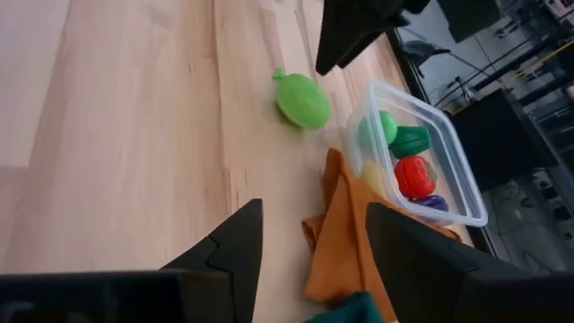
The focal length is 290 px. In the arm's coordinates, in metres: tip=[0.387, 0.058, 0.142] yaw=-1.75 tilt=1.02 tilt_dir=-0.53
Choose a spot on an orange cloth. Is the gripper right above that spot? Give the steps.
Orange cloth: pixel (343, 274)
Going straight down, the gripper lands at: (203, 281)
Offset right in the picture ~ 0.112 m
Offset up in the picture ~ 0.012 m
Picture right, in the arm's axes = (cos(yaw), sin(yaw)) = (cos(-1.75), sin(-1.75)) = (-0.178, -0.984)
Picture up, in the arm's axes = (-sin(yaw), cos(yaw)) = (0.984, -0.178)
Move = offset right * picture right + offset up * picture up = 0.112 * (-0.178, -0.984) + 0.012 * (0.984, -0.178) = (-0.008, -0.112) m
Target = tip + move = (0.387, 0.058) + (-0.008, -0.112) = (0.379, -0.054) m
Length of the move = sqrt((-0.008)**2 + (-0.112)**2) = 0.112 m
Lined up (within 0.02 m)? 0.112 >= 0.02, so no
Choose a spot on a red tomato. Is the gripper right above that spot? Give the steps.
Red tomato: pixel (415, 175)
Going straight down, the gripper lands at: (203, 281)
Offset right in the picture ~ 0.231 m
Offset up in the picture ~ 0.138 m
Picture right, in the arm's axes = (cos(yaw), sin(yaw)) = (cos(-1.75), sin(-1.75)) = (-0.178, -0.984)
Picture up, in the arm's axes = (-sin(yaw), cos(yaw)) = (0.984, -0.178)
Move = offset right * picture right + offset up * picture up = 0.231 * (-0.178, -0.984) + 0.138 * (0.984, -0.178) = (0.095, -0.252) m
Target = tip + move = (0.387, 0.058) + (0.095, -0.252) = (0.482, -0.194) m
Length of the move = sqrt(0.095**2 + (-0.252)**2) = 0.269 m
Lined up (within 0.02 m)? 0.269 >= 0.02, so no
